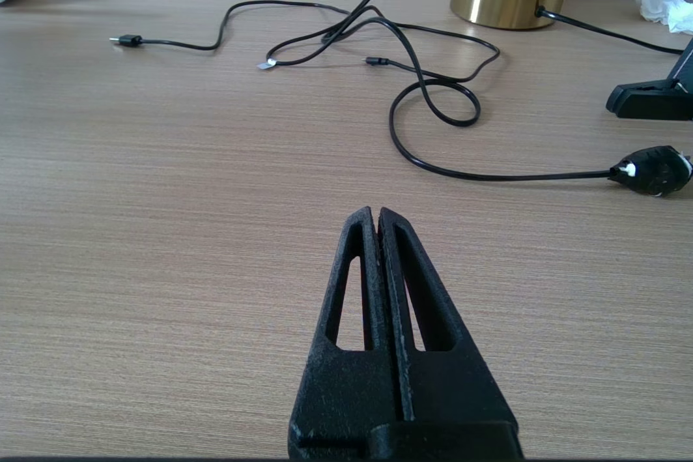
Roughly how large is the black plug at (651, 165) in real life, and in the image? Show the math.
Real size ~ 3.2 cm
Edge pixels: (646, 148), (662, 195)
Size in the image = sqrt((662 - 646)**2 + (195 - 148)**2) = 50 px
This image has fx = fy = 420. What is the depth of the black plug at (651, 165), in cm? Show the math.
Distance from the camera = focal length * real size / size in the image = 420 * 3.2 / 50 = 26.9 cm
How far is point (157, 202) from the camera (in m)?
0.268
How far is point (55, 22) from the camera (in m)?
0.449
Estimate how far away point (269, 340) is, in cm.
20.5
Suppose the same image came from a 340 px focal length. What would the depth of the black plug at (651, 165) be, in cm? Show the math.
Distance from the camera = focal length * real size / size in the image = 340 * 3.2 / 50 = 21.8 cm
